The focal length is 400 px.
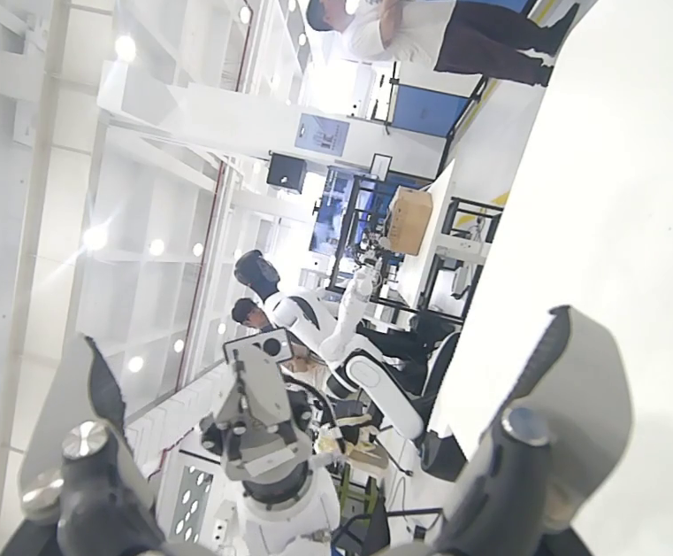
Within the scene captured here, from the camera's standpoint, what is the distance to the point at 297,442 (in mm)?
287

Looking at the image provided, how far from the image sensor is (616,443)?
0.074 m

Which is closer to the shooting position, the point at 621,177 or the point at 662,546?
the point at 662,546

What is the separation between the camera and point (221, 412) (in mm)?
258

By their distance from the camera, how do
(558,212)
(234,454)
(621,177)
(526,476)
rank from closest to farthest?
(526,476) < (234,454) < (621,177) < (558,212)

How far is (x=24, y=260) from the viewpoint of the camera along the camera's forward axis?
3.057 m

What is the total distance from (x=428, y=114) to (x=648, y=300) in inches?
164.69

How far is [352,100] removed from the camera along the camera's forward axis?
5.173 metres

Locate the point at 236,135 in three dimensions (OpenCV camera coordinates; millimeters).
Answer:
(-917, -1284, 3709)

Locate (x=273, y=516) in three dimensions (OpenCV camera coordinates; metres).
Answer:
(-0.055, 0.211, 0.331)

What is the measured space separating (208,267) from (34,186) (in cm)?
224.3

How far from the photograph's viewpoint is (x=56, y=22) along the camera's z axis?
2864mm

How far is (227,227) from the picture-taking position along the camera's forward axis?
516.4 cm

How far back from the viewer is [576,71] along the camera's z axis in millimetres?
486

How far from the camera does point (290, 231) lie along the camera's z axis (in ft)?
16.664

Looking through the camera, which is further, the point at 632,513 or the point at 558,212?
the point at 558,212

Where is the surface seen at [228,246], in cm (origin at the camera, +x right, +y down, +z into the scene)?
(-143.2, -39.1, 527.6)

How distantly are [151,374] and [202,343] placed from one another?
2.475ft

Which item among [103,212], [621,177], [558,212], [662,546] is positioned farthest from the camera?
[103,212]

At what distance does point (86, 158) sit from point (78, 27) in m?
0.888

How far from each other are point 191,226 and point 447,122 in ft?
10.144

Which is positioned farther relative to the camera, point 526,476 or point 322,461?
point 322,461

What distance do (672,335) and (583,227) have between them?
6.10 inches
